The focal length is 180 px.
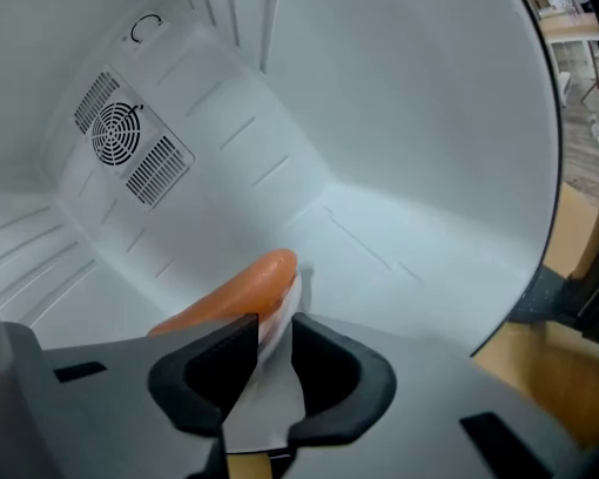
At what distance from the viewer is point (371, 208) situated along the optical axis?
151 millimetres

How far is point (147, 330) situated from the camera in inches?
7.67

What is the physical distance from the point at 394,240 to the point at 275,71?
0.17m

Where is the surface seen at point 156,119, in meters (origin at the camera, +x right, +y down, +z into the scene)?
(-0.164, -0.141, 0.140)

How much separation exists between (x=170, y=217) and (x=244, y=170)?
0.385ft

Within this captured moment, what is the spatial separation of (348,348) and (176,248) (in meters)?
0.24

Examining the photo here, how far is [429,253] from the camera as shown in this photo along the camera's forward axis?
0.09m

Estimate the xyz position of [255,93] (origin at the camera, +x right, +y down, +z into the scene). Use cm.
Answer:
(-4.5, -16.3, 15.6)

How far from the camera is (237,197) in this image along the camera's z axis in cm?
20.6

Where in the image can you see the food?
[230, 296]

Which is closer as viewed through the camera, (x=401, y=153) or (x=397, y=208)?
(x=401, y=153)

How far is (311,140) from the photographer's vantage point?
0.607ft

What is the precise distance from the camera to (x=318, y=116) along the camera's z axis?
0.457ft

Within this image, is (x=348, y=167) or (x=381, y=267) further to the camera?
(x=348, y=167)

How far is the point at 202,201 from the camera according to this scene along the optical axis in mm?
197

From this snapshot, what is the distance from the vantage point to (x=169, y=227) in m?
0.20

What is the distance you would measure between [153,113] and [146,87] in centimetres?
3.7
